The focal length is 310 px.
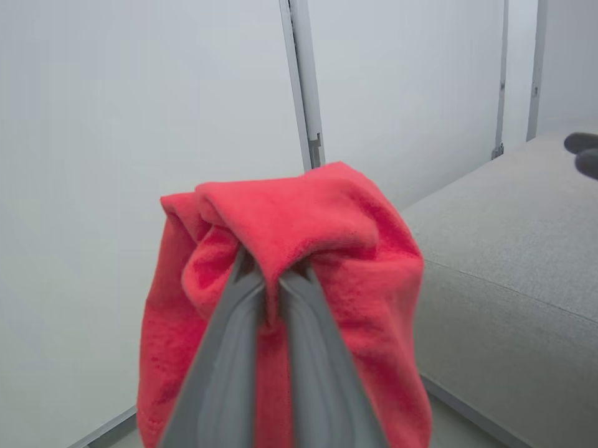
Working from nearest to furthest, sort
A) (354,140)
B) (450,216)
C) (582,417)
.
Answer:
(582,417)
(450,216)
(354,140)

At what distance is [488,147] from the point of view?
4.514 ft

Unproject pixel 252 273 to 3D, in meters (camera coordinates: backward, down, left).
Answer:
(-0.083, 0.014, 0.013)

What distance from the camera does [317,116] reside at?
75.8cm

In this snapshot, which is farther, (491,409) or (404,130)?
(404,130)

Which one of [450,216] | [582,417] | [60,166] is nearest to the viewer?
[582,417]

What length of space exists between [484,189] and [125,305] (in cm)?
75.9

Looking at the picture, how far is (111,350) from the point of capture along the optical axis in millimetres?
577

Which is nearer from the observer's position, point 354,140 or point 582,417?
point 582,417

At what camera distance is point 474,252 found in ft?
1.548

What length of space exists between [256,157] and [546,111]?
113.6 cm

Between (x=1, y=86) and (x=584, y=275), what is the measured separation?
2.670 ft

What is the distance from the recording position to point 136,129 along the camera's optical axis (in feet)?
1.673

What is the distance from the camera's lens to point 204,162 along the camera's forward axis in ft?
1.980

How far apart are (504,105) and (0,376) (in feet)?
5.737

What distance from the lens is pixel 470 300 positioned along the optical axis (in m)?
0.444

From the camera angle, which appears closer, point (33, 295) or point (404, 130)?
point (33, 295)

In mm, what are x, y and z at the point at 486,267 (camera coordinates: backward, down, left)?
(-446, 61, -266)

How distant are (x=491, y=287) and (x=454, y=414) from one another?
1.092ft

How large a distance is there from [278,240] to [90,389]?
0.706m

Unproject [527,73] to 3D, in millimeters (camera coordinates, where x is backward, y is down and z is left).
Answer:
(-1144, -566, -854)

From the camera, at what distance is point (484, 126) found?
1.304 meters

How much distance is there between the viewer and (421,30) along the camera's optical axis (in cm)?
90.6
